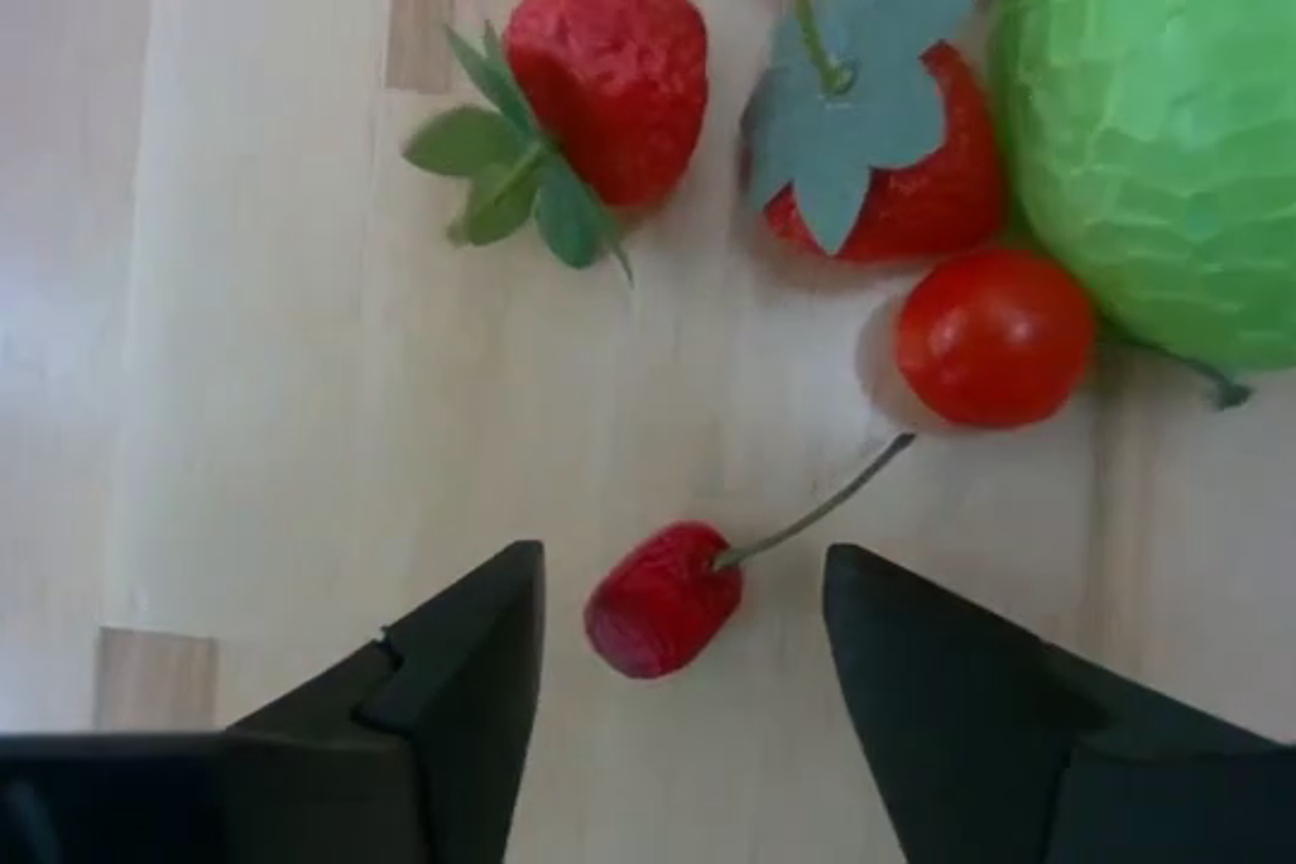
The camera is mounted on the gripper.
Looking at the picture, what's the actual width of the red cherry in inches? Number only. 0.7
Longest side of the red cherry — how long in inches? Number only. 1.0
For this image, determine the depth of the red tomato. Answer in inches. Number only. 4.0
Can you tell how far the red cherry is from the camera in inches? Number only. 4.4
